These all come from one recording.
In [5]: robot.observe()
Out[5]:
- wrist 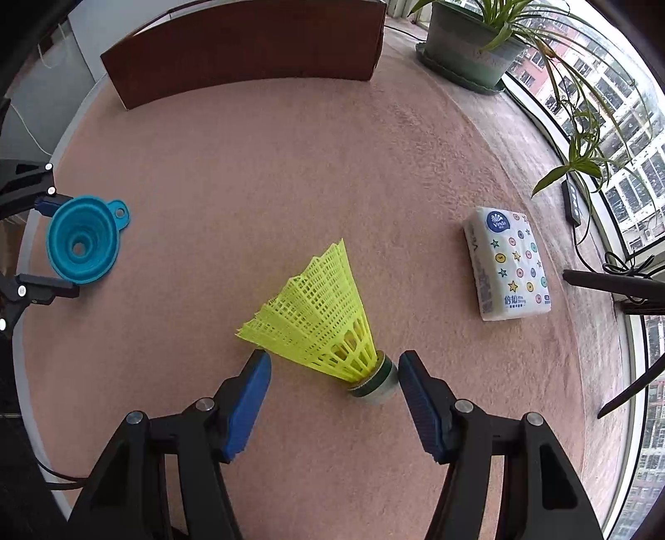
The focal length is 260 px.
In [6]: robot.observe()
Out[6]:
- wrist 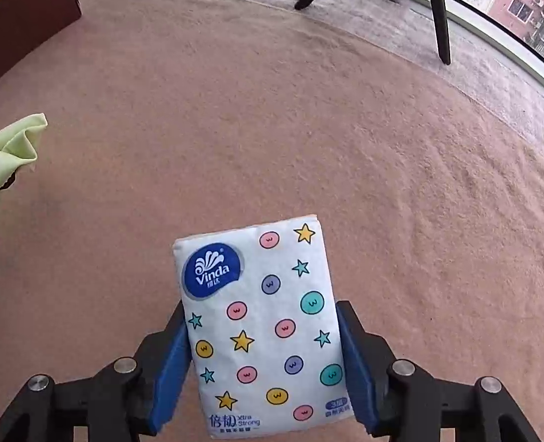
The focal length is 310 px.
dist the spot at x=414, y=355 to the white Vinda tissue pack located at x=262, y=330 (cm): 12.5
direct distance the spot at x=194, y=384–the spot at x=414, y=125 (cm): 24.8
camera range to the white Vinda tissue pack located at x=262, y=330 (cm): 9.4
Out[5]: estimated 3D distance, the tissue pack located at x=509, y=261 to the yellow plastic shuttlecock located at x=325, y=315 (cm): 12.0
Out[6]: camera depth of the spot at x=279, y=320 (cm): 9.5
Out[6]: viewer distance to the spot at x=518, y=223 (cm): 20.0
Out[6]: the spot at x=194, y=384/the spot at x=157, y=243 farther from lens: spot at x=157, y=243
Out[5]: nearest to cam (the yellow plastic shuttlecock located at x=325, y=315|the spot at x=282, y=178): yellow plastic shuttlecock located at x=325, y=315
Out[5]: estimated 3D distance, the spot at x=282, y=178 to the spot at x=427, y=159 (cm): 11.9
